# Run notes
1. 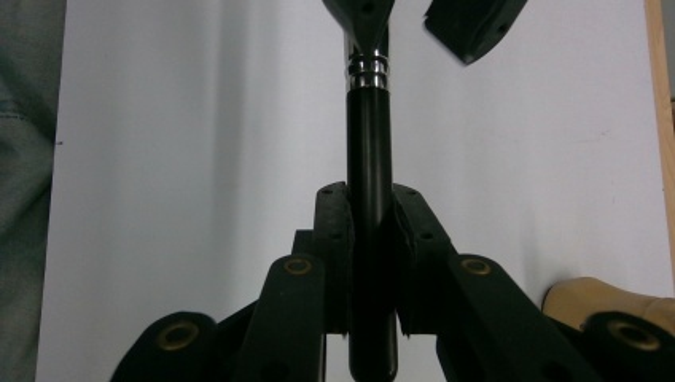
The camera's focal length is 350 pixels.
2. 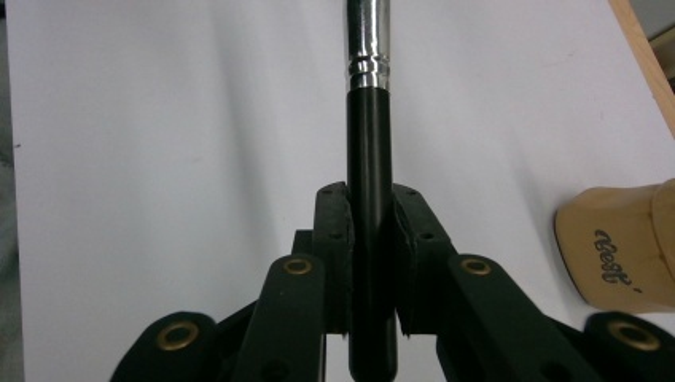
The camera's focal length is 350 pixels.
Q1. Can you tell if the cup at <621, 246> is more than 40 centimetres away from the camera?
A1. No

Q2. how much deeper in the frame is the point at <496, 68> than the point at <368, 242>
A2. Around 19.5 centimetres

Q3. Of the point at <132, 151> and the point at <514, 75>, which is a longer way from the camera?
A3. The point at <514, 75>

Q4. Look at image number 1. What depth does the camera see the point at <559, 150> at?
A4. Around 28.6 centimetres

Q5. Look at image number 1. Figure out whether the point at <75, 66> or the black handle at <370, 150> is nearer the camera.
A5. The black handle at <370, 150>

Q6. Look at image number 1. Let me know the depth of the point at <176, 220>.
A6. Around 15.8 centimetres

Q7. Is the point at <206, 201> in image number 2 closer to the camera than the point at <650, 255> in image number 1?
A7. Yes

